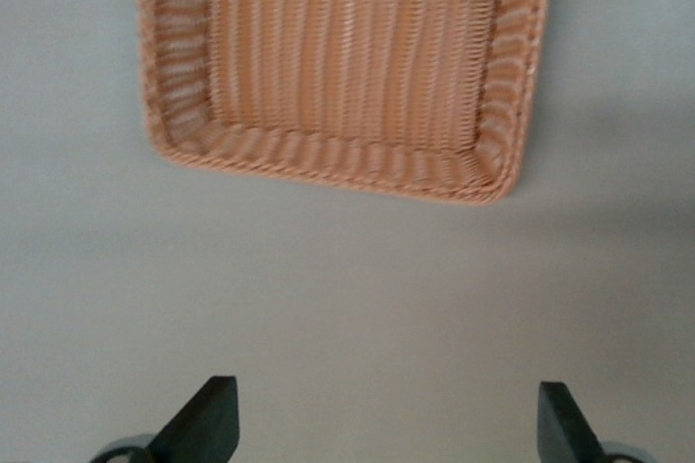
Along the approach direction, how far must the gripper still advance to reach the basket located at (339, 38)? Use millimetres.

341

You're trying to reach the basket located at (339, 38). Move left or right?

left

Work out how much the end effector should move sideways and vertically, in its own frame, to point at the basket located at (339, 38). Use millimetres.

left by 68, up by 201

